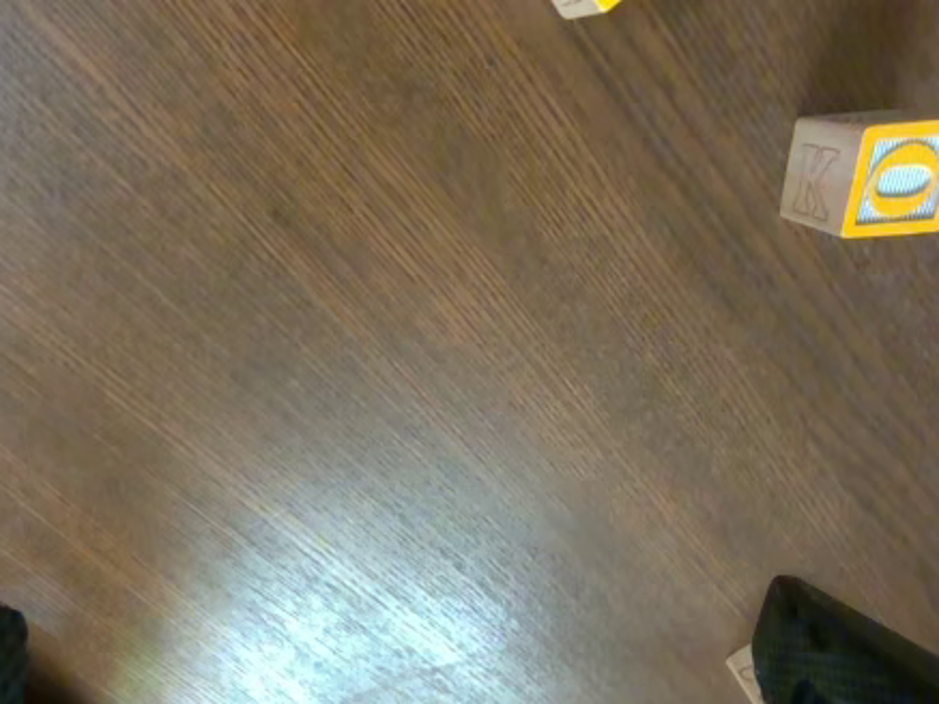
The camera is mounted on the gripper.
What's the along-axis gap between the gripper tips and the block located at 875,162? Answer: Approx. 4.9in.
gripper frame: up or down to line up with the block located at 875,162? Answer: Up.
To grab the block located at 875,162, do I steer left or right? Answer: Right.
